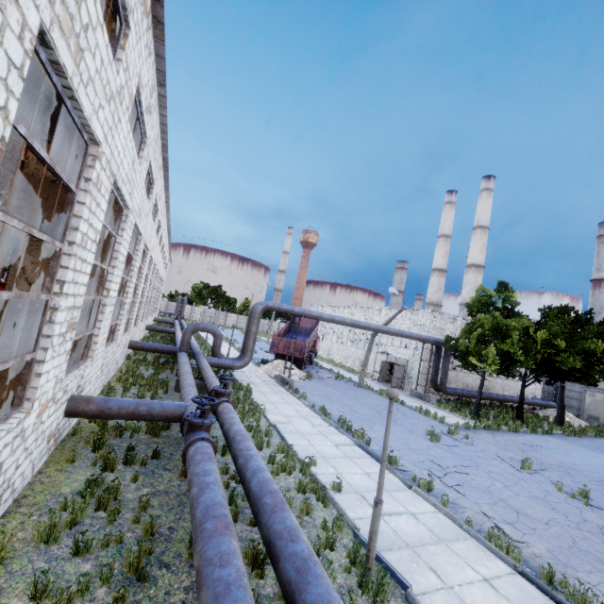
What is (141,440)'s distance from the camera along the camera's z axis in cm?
895

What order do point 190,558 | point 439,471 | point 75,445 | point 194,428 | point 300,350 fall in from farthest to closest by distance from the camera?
1. point 300,350
2. point 439,471
3. point 75,445
4. point 194,428
5. point 190,558

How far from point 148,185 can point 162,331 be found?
20.5m

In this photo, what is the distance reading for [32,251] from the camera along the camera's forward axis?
6.09 m

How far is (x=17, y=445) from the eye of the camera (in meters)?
5.24

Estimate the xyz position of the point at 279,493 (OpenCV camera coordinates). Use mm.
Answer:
(-393, 3387, 5352)

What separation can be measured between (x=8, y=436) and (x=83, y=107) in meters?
5.36

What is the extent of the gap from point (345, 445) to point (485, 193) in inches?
1985

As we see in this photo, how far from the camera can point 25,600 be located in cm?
398

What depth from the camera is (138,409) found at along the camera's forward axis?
331 inches

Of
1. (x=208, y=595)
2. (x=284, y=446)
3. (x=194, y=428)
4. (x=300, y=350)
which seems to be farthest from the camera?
(x=300, y=350)

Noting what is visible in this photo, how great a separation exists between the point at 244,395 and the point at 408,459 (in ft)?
25.1

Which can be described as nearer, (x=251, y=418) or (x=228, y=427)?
(x=228, y=427)

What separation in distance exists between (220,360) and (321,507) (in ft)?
40.2

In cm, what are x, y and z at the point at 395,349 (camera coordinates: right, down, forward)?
(958, 486, 3080)

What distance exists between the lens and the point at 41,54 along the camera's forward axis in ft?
12.1

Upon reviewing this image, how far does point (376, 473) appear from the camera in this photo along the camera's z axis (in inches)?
386

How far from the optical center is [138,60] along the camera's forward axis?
7191mm

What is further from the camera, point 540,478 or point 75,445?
point 540,478

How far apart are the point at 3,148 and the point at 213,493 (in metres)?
5.30

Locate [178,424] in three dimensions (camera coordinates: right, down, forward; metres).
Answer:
(-4.34, 4.31, 10.65)

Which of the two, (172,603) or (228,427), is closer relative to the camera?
(172,603)

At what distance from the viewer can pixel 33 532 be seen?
16.5 feet
